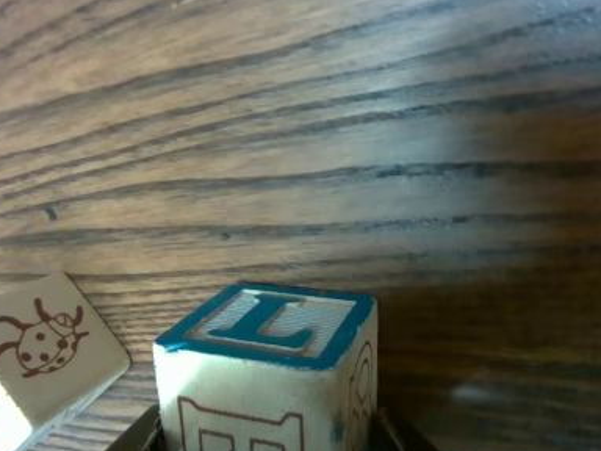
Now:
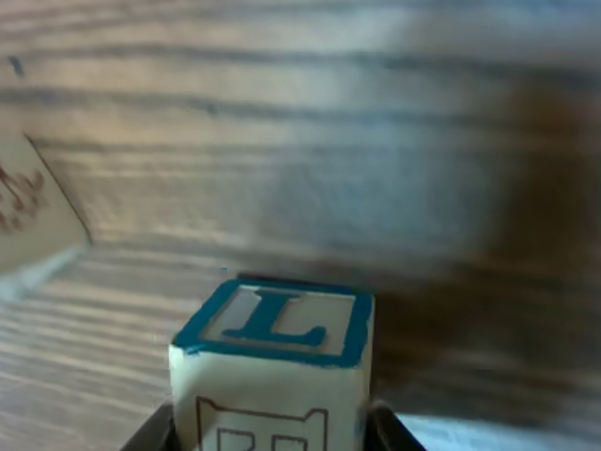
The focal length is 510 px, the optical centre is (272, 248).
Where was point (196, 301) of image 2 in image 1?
hidden
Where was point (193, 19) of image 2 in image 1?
[194, 155]
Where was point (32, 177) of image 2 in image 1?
[72, 313]
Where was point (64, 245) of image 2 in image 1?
[106, 373]
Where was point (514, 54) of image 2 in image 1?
[500, 150]
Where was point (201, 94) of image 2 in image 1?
[211, 220]
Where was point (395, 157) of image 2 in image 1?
[402, 260]
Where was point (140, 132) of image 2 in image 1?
[162, 259]
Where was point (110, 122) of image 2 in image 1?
[135, 253]
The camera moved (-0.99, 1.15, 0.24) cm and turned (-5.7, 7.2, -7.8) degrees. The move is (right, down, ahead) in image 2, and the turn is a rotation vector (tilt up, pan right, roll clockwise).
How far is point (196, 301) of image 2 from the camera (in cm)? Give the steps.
Match in image 1: hidden, so can't triangulate
Depth ≈ 11.3 cm
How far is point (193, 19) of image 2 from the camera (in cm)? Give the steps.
Match in image 1: (194, 155)
Lens distortion: small
Without the rotation = (194, 155) rotated by (5.7, -7.2, 7.8) degrees = (142, 83)
Disparity in y = 83 - 19 = 64 px
Pixels from centre = 83 - 248 = -165 px
Depth = (focal length × move down - pixels from centre × move ahead) / disparity = (510 × 1.15 - (-165) × 0.24) / 64 = (586.5 - (-39.6)) / 64 = 626.1 / 64 = 9.8 cm
